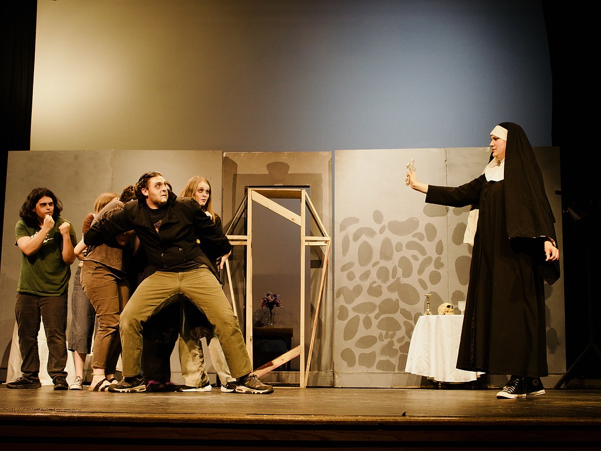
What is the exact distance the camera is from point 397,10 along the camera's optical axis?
6.29 m

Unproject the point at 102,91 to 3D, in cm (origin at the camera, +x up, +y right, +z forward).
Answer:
(149, -220, 636)

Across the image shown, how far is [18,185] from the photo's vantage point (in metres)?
5.62

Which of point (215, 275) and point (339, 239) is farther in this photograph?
point (339, 239)

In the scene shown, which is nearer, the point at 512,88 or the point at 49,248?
the point at 49,248

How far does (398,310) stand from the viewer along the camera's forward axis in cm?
542

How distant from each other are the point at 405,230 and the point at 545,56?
2.45 metres

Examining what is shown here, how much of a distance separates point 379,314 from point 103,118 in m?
3.66

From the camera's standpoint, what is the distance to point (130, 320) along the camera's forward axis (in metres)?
3.41

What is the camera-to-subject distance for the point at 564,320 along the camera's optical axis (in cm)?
526

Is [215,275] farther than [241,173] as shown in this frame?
No

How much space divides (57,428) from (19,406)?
1.71 feet

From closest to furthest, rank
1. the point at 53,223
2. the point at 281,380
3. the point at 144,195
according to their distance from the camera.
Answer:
the point at 144,195 < the point at 53,223 < the point at 281,380

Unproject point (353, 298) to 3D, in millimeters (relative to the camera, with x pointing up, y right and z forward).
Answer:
(-686, 501, 5432)

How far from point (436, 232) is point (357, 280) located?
2.83 feet

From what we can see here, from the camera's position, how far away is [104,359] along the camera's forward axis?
3.82 meters

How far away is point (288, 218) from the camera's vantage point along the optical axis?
193 inches

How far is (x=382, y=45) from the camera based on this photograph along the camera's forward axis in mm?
6223

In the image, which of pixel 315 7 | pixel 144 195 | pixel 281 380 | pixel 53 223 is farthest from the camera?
pixel 315 7

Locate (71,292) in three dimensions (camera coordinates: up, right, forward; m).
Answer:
(-0.65, -2.22, 5.54)

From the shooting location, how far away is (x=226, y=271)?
17.3ft

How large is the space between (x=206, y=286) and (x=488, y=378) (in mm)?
2967

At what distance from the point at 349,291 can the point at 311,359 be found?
0.72m
